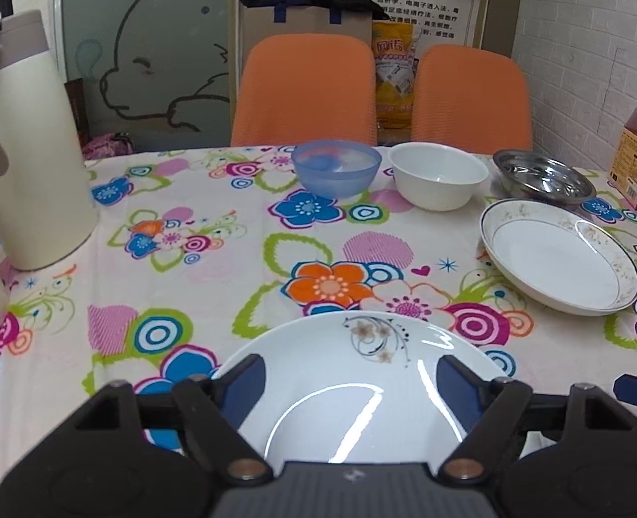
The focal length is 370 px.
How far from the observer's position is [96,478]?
50mm

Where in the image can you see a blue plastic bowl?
(336, 167)

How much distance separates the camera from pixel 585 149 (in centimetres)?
81.2

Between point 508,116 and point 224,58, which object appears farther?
point 224,58

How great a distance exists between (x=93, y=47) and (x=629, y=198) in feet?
6.095

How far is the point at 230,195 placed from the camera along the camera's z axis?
41.4 cm

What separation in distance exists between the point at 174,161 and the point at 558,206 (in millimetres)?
515

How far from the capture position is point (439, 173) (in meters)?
0.427

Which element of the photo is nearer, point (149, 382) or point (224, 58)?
point (149, 382)

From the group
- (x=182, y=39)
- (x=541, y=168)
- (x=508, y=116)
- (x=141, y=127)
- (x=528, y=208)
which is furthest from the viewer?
(x=141, y=127)

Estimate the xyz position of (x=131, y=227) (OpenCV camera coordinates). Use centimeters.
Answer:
(-20.3, -3.5, 36.2)

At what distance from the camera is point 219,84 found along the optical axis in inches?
52.76

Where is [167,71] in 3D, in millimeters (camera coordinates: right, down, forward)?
(-638, -764, 1289)

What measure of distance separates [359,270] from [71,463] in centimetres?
27.2

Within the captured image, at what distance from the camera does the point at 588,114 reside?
0.777 metres

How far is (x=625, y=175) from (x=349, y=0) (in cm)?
94.4

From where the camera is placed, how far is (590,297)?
270mm

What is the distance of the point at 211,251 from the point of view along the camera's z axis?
1.084 feet
